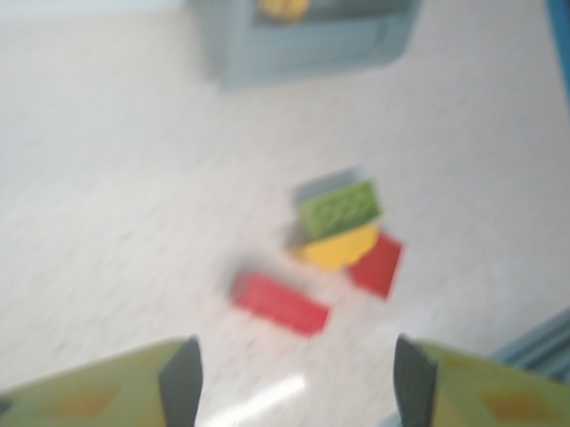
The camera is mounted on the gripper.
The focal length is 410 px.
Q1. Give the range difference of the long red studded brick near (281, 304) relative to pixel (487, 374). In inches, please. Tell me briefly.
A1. Roughly 7.6 inches farther from the camera.

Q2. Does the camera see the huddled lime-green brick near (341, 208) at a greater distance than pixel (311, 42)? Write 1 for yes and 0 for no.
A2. 1

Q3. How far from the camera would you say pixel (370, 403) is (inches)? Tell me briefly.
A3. 12.7 inches from the camera.

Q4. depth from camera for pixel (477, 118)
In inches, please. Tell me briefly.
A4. Looks like 16.4 inches.

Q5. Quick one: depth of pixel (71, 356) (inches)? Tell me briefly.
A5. It's 9.3 inches away.

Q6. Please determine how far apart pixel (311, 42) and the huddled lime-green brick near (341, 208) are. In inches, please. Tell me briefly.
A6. The distance is about 4.7 inches.

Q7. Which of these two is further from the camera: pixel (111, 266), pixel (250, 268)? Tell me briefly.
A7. It's pixel (250, 268).

